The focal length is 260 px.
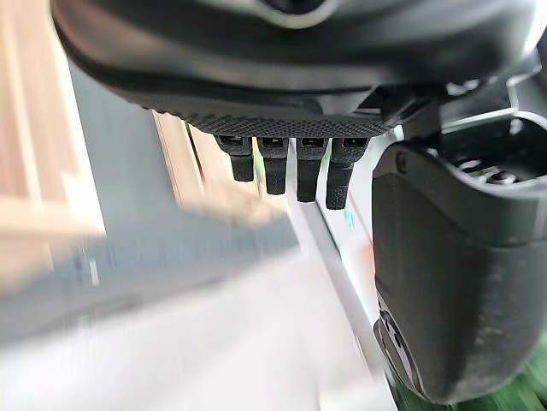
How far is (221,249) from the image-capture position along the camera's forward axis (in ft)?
1.945

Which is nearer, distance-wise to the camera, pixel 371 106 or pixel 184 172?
pixel 371 106

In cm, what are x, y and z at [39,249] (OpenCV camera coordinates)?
(-20.8, 3.0, 21.6)

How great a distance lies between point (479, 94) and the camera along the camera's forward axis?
5.7cm

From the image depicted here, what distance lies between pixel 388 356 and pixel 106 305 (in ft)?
1.597

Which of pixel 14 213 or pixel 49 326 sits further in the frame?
pixel 49 326

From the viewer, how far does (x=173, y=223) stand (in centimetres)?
47.9

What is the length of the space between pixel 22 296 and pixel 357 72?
390mm

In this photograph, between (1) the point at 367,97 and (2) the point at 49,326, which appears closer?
(1) the point at 367,97

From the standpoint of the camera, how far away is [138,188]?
43.6cm

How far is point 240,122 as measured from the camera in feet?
0.235

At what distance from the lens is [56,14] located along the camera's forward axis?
0.045m

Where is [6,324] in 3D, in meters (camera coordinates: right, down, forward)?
(-0.341, 0.132, 0.306)

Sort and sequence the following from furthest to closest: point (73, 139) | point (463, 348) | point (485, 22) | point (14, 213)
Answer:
1. point (73, 139)
2. point (14, 213)
3. point (463, 348)
4. point (485, 22)

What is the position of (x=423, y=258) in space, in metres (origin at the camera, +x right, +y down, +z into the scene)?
(0.038, 0.012, 0.073)

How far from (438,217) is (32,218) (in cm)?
25.0

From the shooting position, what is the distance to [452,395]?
76 millimetres

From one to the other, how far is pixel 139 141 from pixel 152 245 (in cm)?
21.4

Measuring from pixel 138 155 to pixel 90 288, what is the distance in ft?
0.837

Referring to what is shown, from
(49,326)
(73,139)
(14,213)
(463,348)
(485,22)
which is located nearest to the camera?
(485,22)

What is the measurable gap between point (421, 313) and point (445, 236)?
0.098 feet

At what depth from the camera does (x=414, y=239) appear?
0.074 meters

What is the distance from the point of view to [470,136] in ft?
0.199
